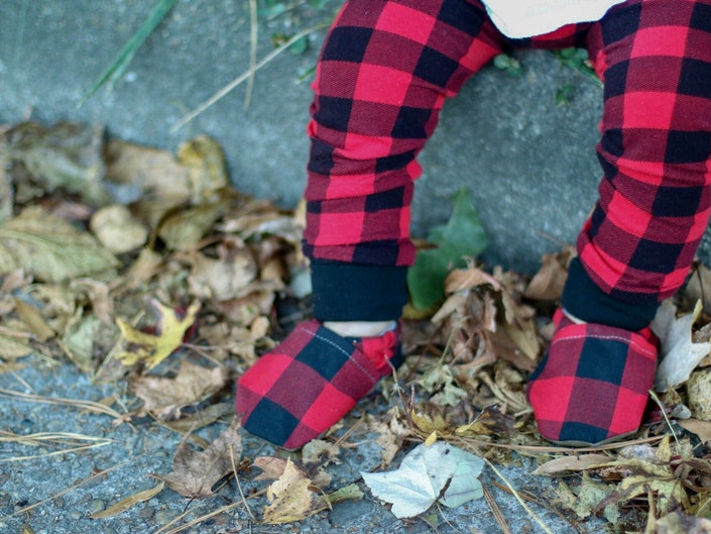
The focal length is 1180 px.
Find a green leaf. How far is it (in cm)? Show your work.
Location: (446, 251)
Endpoints: (413, 306), (474, 206)
Apparent size = sqrt((474 - 413)^2 + (306 - 206)^2) = 117 px
Real size ≈ 8.3 cm
Distance = focal length * real size / apparent size = 1180 * 8.3 / 117 = 83.7 cm
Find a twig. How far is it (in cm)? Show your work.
Location: (244, 77)
Endpoints: (169, 129), (327, 22)
Apparent size = sqrt((327 - 169)^2 + (129 - 22)^2) = 191 px
Real size ≈ 14.6 cm
Distance = focal length * real size / apparent size = 1180 * 14.6 / 191 = 90.2 cm
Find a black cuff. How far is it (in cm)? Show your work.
Location: (602, 303)
Endpoints: (565, 286), (648, 323)
Apparent size = sqrt((648 - 565)^2 + (323 - 286)^2) = 91 px
Real size ≈ 5.5 cm
Distance = focal length * real size / apparent size = 1180 * 5.5 / 91 = 71.3 cm
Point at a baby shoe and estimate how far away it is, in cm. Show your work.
Location: (313, 383)
Endpoints: (242, 419), (399, 334)
Apparent size = sqrt((399 - 242)^2 + (419 - 334)^2) = 179 px
Real size ≈ 10.9 cm
Distance = focal length * real size / apparent size = 1180 * 10.9 / 179 = 71.9 cm
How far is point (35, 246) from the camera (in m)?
0.87
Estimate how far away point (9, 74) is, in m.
0.96
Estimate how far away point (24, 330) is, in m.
0.81
